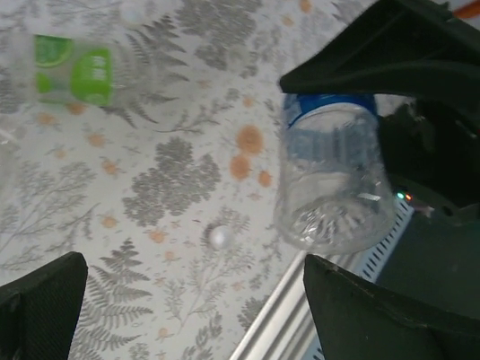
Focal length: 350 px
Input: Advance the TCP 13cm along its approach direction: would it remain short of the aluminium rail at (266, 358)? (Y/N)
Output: N
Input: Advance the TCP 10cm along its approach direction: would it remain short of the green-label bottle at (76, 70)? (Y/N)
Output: Y
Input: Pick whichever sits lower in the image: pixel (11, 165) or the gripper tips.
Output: The gripper tips
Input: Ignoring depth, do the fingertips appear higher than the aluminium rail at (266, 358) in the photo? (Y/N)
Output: Y
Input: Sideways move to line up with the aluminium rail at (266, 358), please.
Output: Right 9.6cm
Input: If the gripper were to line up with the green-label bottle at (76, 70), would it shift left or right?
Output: Left
